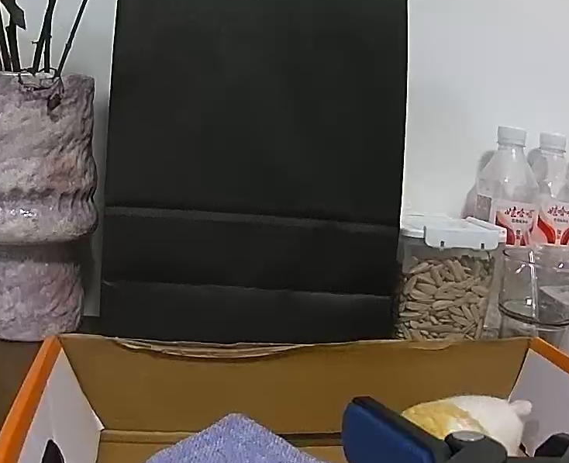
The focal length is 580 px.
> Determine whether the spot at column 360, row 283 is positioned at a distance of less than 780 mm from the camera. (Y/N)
Y
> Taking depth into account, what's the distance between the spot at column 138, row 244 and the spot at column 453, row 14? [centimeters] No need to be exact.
43 cm
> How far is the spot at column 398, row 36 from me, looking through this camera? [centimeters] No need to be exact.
48 cm
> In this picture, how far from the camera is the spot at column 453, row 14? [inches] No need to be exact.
24 in
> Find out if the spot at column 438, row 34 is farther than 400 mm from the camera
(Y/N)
Y
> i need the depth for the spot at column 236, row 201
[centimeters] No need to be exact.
49 cm
